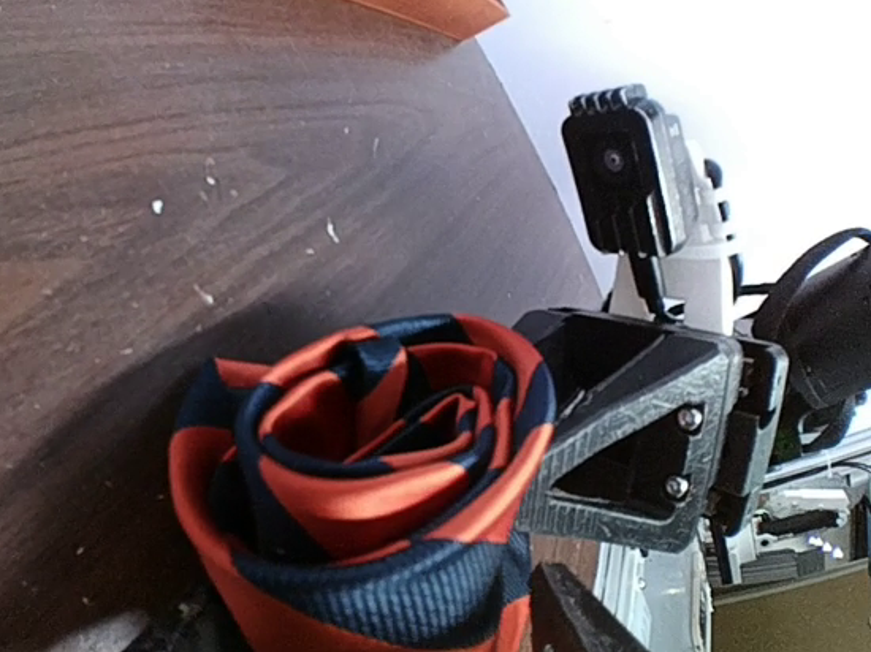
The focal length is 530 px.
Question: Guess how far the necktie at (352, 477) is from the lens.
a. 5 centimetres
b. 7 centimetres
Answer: b. 7 centimetres

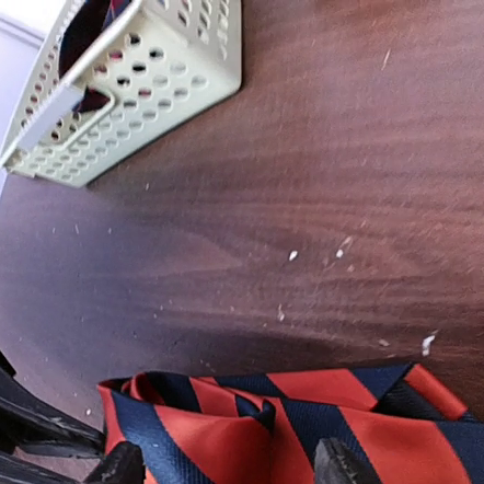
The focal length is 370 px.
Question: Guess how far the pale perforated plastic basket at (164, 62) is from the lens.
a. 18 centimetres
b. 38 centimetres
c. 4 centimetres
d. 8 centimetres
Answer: a. 18 centimetres

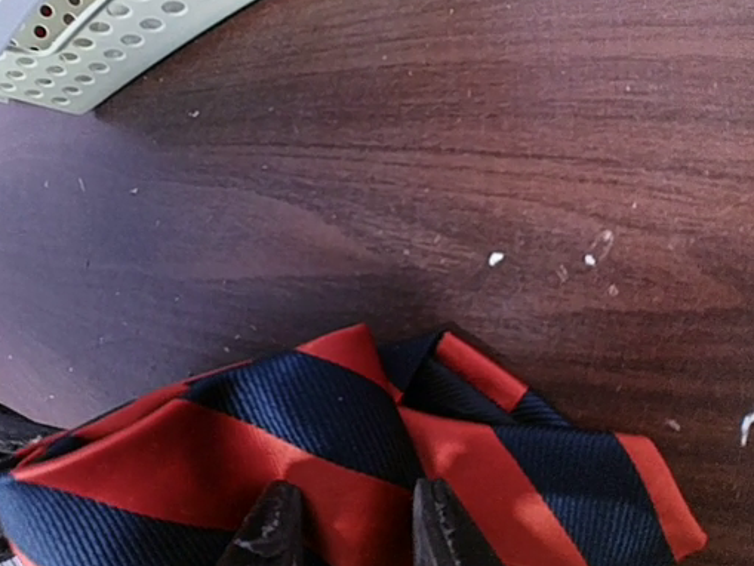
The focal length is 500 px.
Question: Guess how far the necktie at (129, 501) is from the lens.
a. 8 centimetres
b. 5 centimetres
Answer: a. 8 centimetres

